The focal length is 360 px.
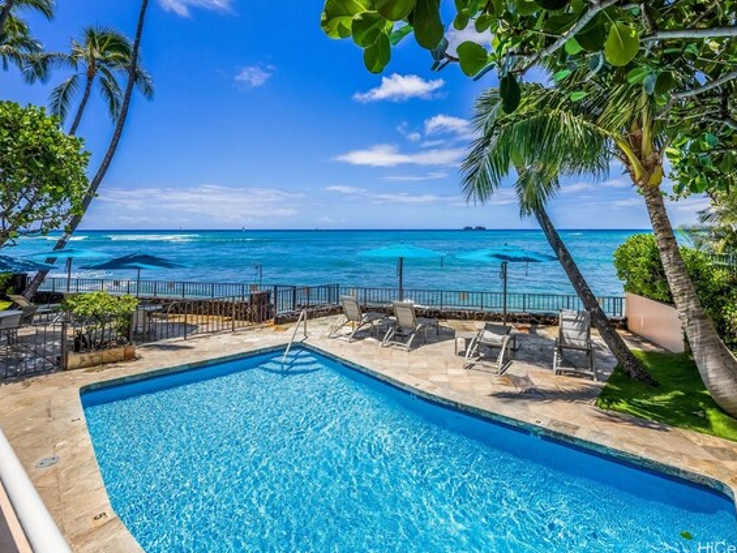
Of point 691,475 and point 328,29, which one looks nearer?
point 328,29

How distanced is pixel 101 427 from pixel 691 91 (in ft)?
24.8

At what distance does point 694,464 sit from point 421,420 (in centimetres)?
334

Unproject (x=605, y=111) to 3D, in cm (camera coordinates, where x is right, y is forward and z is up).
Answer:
(289, 423, 200)

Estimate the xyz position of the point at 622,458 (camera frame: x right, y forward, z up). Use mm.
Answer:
(3076, 4185, -2197)

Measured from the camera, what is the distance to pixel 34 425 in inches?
197

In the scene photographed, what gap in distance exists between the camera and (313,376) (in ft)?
24.4

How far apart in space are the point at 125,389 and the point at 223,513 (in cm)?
416

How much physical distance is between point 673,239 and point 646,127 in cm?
166

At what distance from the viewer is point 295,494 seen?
4.06m

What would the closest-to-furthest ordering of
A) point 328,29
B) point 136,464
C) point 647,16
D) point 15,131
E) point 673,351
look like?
point 328,29 < point 647,16 < point 136,464 < point 15,131 < point 673,351

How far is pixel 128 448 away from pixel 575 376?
7.23 metres

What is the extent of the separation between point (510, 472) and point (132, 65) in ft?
52.6

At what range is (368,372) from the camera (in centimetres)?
720

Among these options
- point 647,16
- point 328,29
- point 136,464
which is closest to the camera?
point 328,29

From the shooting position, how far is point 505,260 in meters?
8.59

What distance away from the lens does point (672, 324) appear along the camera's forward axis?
24.5 feet

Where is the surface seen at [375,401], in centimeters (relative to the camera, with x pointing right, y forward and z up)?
(13, 640, -221)

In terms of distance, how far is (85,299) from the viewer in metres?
7.38

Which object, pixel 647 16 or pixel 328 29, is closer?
pixel 328 29

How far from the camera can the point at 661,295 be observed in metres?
7.90

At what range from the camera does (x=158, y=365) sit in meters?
7.37

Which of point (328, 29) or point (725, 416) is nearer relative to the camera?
point (328, 29)
